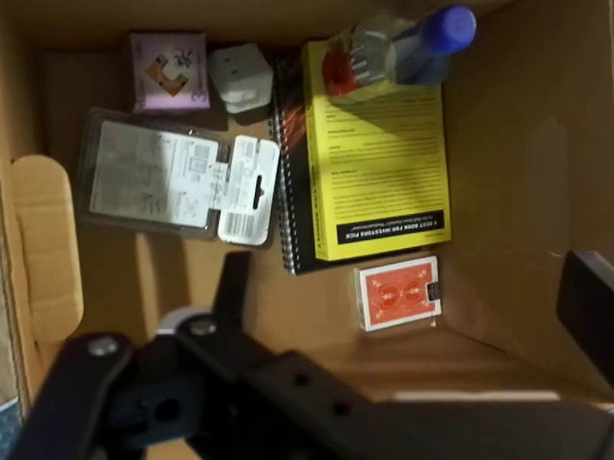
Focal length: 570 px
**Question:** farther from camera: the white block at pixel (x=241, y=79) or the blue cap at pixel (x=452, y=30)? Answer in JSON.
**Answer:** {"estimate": "white block"}

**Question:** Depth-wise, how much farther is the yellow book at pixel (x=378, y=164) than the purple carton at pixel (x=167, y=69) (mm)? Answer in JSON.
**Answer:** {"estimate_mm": 96}

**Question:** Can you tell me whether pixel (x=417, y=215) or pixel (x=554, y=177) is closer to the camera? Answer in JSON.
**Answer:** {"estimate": "pixel (x=554, y=177)"}

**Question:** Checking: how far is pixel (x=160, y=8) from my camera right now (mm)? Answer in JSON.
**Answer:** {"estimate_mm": 398}

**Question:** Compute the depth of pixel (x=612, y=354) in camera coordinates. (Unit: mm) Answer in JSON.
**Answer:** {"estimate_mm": 135}

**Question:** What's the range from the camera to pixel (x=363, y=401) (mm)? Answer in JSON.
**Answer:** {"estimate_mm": 89}

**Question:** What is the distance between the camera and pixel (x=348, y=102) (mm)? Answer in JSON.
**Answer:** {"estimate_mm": 525}

